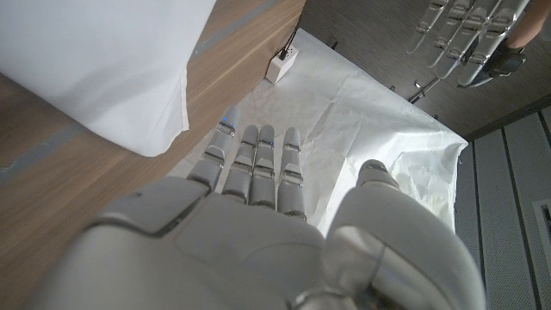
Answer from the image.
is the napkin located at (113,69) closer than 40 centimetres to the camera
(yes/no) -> Yes.
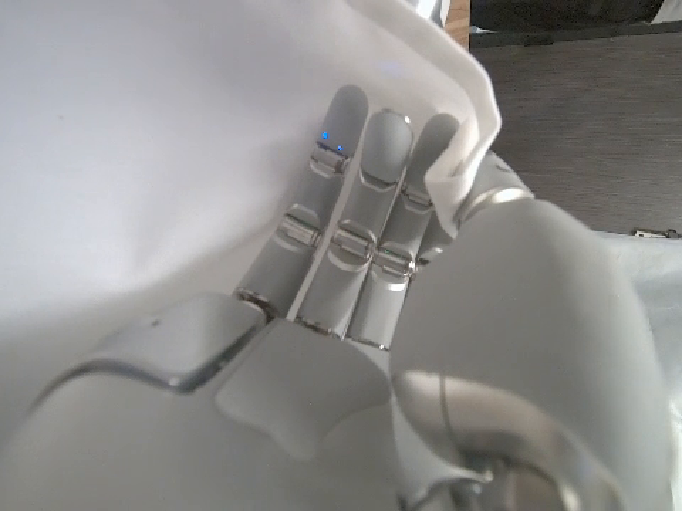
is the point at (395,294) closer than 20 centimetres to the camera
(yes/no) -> Yes.
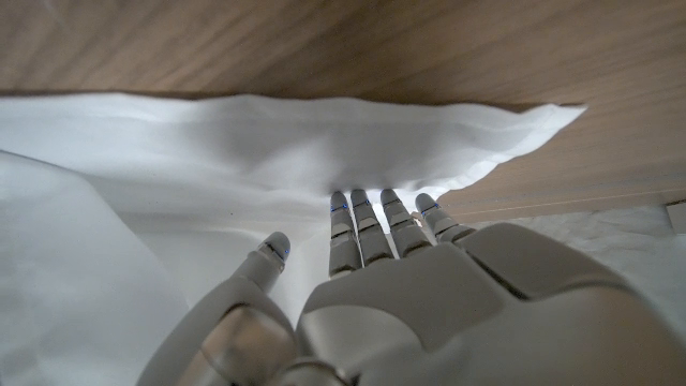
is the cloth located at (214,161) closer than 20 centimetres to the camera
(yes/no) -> Yes.
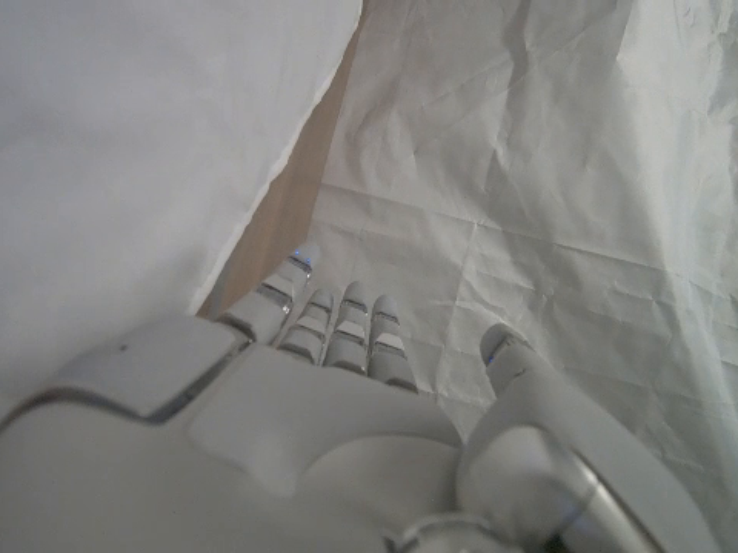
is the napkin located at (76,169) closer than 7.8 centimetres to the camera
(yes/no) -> No.
